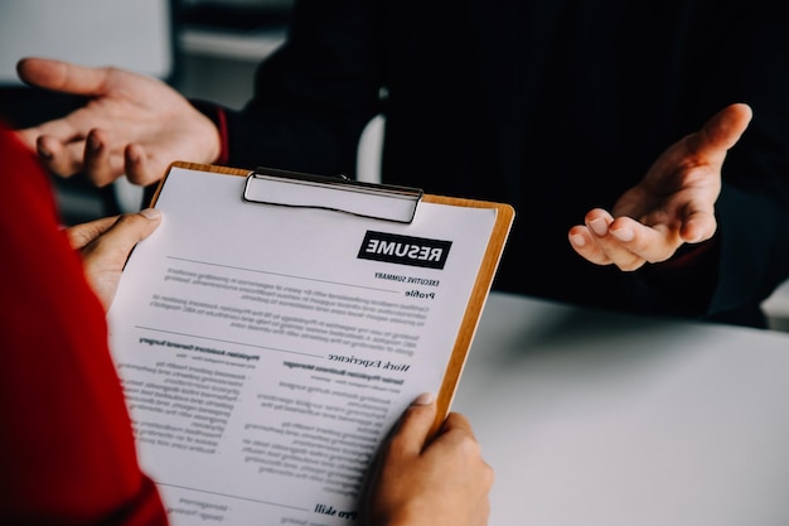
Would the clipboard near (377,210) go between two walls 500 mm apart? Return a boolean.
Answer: true
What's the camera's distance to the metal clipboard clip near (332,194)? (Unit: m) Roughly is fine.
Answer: 0.77 m
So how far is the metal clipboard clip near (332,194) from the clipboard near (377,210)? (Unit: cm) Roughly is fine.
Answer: 3 cm
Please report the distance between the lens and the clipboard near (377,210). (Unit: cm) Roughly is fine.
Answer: 76 cm
